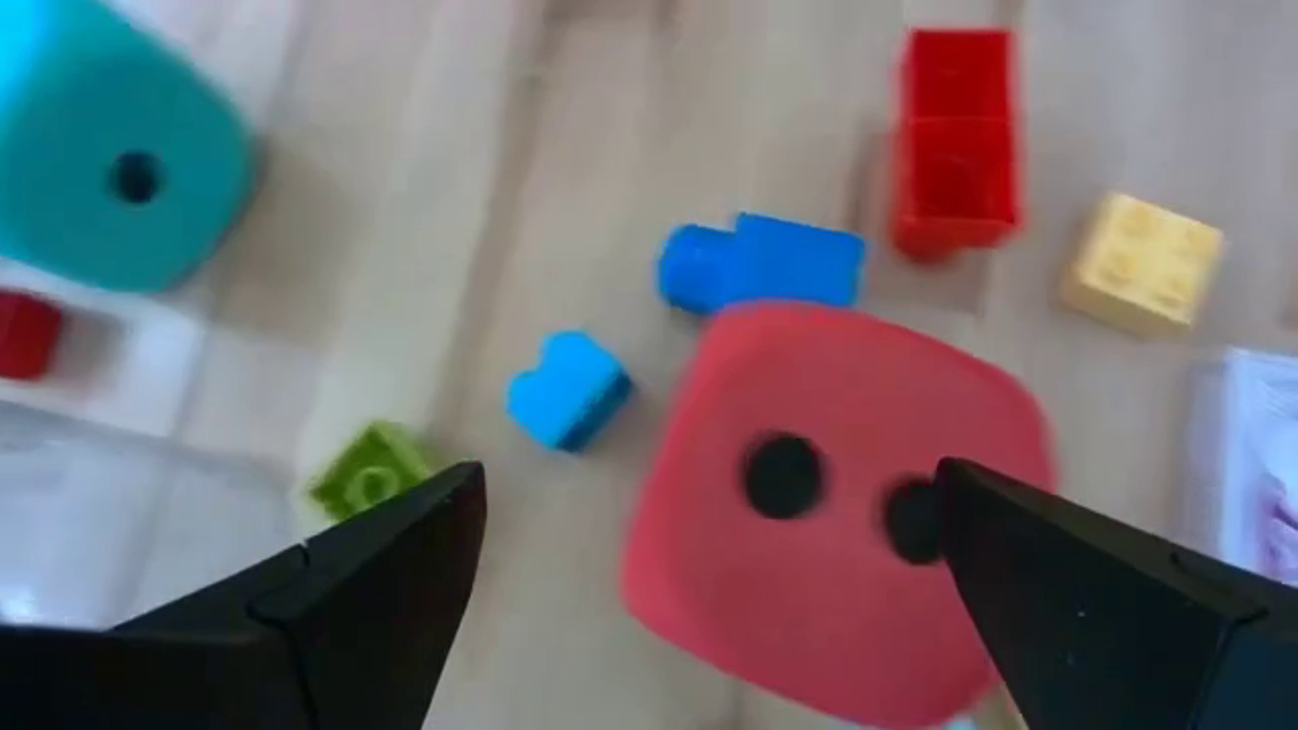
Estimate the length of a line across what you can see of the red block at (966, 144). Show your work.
True size ≈ 3.3 cm
Endpoints: (897, 144), (1017, 144)
Size in pixels = 1017 − 897 = 120 px
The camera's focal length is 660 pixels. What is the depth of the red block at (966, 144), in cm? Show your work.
Depth = focal length × true size / size in pixels = 660 × 3.3 / 120 = 18.1 cm
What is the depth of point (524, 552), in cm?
21.4
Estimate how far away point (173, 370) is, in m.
0.241
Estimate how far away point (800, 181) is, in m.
0.230
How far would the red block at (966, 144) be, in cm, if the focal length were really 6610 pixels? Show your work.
Depth = focal length × true size / size in pixels = 6610 × 3.3 / 120 = 181.8 cm
